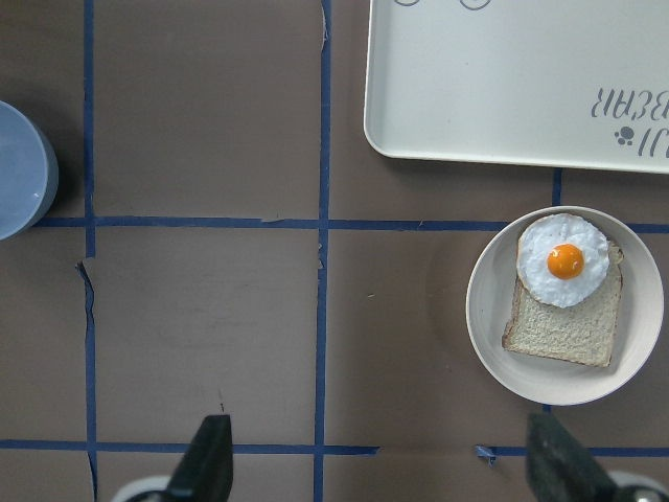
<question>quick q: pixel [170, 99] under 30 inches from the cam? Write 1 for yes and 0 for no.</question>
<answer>1</answer>
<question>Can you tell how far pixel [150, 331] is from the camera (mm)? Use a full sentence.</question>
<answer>Pixel [150, 331] lies at roughly 510 millimeters from the camera.</answer>
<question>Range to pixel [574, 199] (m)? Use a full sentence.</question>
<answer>The range from the camera to pixel [574, 199] is 0.503 meters.</answer>
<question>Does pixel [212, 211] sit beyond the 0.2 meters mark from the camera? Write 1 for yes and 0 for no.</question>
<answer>1</answer>
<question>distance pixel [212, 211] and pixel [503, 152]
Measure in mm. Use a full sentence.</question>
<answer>A straight line from pixel [212, 211] to pixel [503, 152] would be 307 millimeters long.</answer>
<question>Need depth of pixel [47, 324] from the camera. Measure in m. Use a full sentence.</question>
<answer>Pixel [47, 324] is at a depth of 0.510 meters.</answer>
